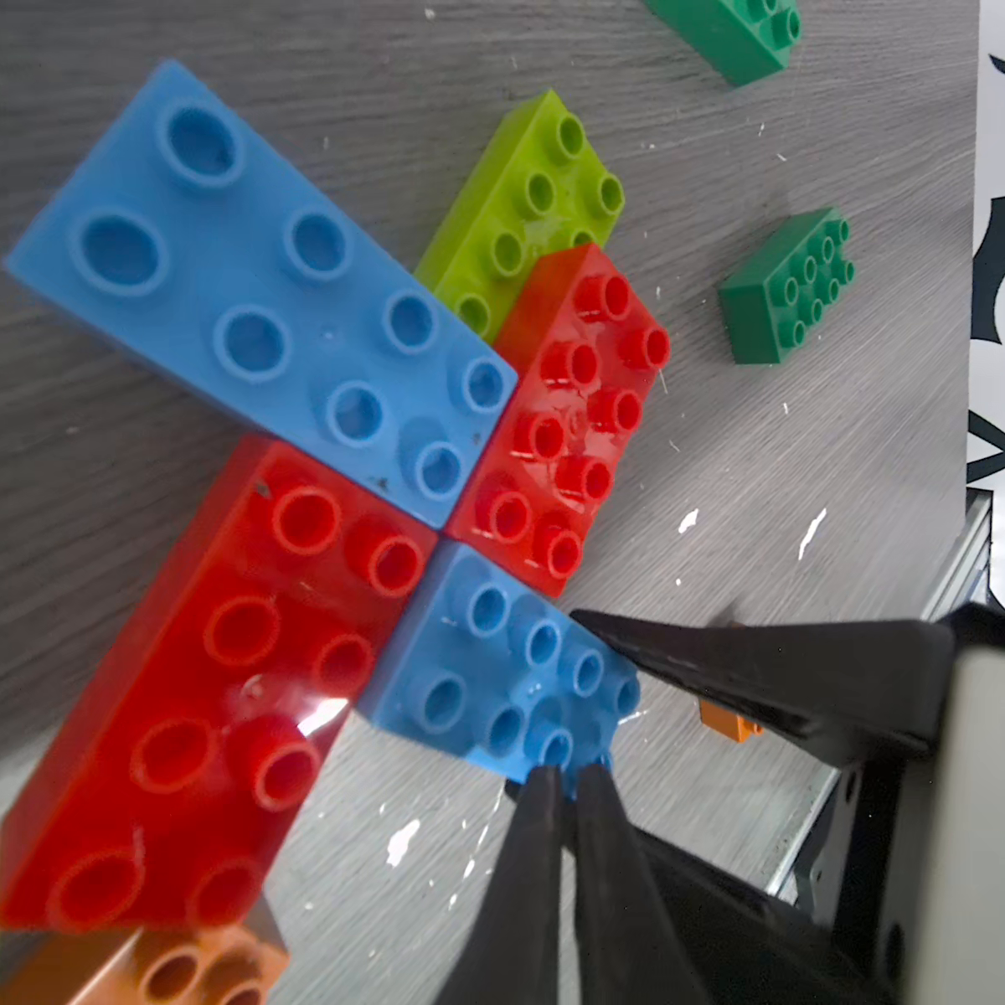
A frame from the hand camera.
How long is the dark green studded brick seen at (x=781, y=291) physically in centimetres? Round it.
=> 7 centimeters
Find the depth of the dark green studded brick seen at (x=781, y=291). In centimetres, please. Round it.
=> 20 centimeters
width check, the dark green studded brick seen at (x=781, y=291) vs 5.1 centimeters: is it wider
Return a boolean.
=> false
